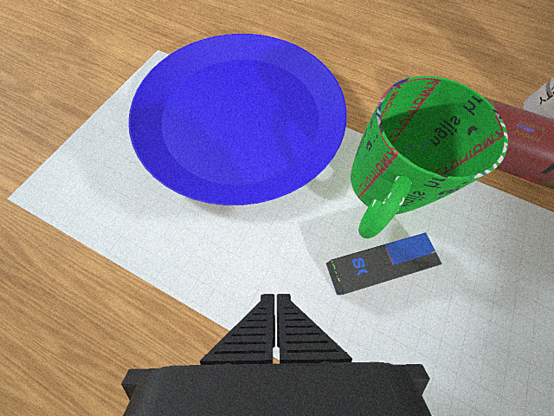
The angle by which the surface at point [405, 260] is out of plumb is 90°.
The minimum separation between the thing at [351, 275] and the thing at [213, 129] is 6.2 centimetres.
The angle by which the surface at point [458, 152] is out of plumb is 4°.
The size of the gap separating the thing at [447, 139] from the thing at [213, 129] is 1.6 centimetres.
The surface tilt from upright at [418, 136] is 6°.
